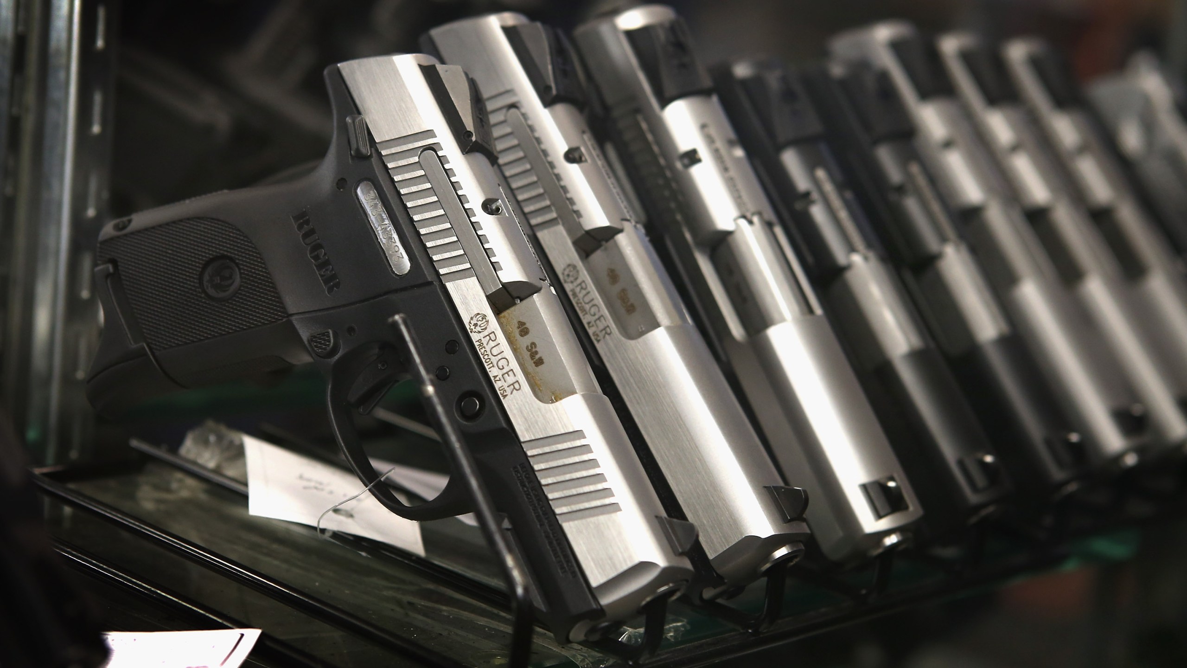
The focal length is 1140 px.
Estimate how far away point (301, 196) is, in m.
0.310
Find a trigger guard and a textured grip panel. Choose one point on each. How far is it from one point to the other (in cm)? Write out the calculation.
Trigger guard: at (357, 457), depth ≈ 30.2 cm
Textured grip panel: at (179, 282), depth ≈ 31.3 cm
Difference in the image plane ≈ 6.9 cm
Depth difference = 31.3 - 30.2 = 1.1 cm
Straight-line distance = √(difference in the image plane² + depth difference²) = √(6.9² + 1.1²) = 7.0 cm
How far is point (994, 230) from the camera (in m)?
0.440
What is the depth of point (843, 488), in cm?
33.0
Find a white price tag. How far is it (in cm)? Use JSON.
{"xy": [317, 495], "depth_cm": 33.2}
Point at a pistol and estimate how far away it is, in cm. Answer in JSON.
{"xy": [449, 301], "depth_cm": 29.7}
